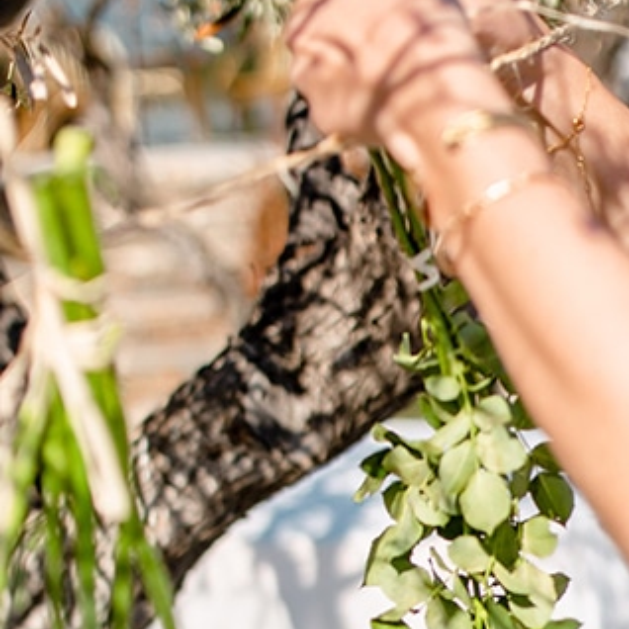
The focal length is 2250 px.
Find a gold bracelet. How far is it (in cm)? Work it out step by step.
Location: (479, 206)
Opposite edges: (434, 250), (546, 169)
Size in pixels = √((546 − 434)² + (250 − 169)²) = 138 px
Physical size ≈ 6.3 cm
Distance = focal length × physical size ÷ size in pixels = 2250 × 6.3 ÷ 138 = 102.7 cm
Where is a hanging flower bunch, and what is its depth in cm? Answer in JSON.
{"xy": [489, 608], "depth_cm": 122.5}
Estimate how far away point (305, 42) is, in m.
1.09
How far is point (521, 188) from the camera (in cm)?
101.9
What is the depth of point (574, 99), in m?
1.40
